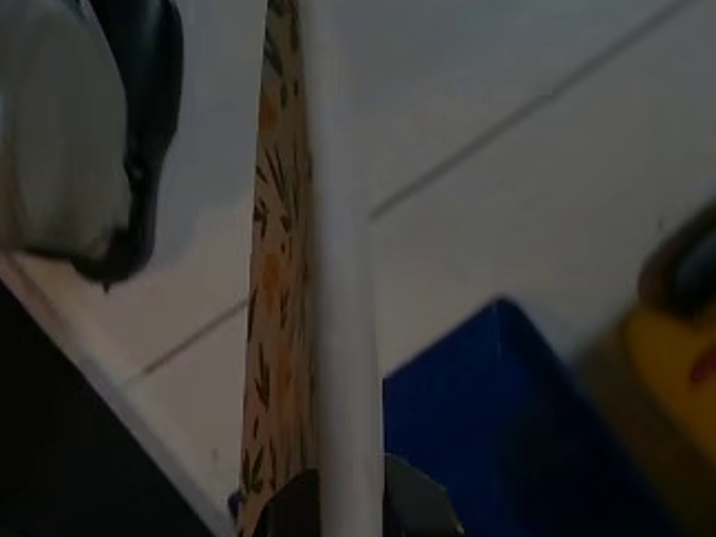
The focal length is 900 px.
The depth of pixel (x=98, y=392) is 0.64 meters.
The straight-line distance between pixel (x=325, y=467) and pixel (x=314, y=171) is 0.03 meters.
The distance between the camera and pixel (x=177, y=51) comes out to 0.59 meters.
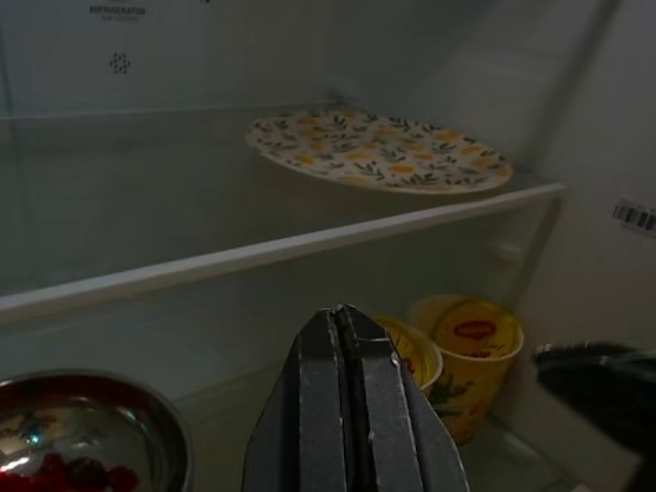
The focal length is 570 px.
The depth of pixel (x=2, y=73) is 0.40 meters.
The straight-line distance between the bowl near (x=25, y=485) and pixel (x=532, y=119) is 0.42 meters.
The distance between the camera and pixel (x=51, y=93) comes out to 0.42 meters.
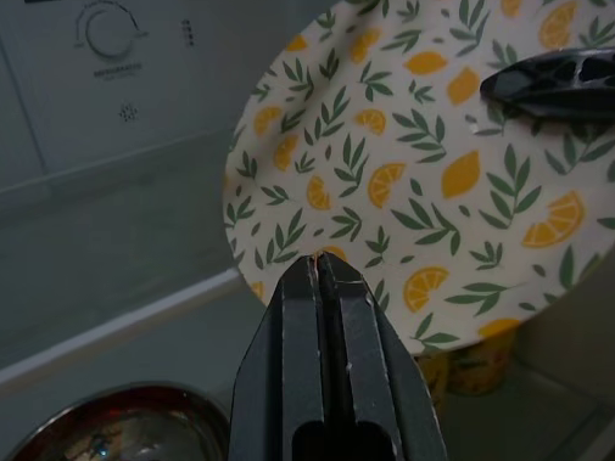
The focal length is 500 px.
The depth of the plate near (x=432, y=163) is 0.21 meters.
The straight-line distance between the plate near (x=432, y=163) and pixel (x=581, y=197) is 0.06 meters.
The distance between the camera and pixel (x=275, y=220) comes out to 0.24 meters.
